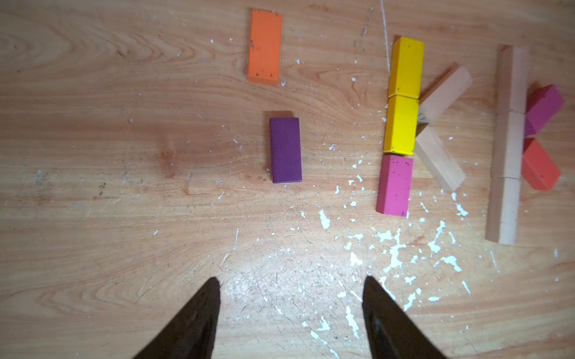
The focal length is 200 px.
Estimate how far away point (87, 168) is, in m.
0.179
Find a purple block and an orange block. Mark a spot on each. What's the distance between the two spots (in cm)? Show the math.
Purple block: pixel (285, 150), depth ≈ 19.4 cm
Orange block: pixel (264, 47), depth ≈ 19.2 cm
Difference across the image ≈ 9.4 cm
Depth difference = 19.4 − 19.2 = 0.2 cm
Distance = √(difference across the image² + depth difference²) = √(9.4² + 0.2²) = 9.4 cm
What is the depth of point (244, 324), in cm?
20.3
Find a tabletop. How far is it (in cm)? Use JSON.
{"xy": [93, 124], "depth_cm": 18.0}
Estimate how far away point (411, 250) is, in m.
0.235
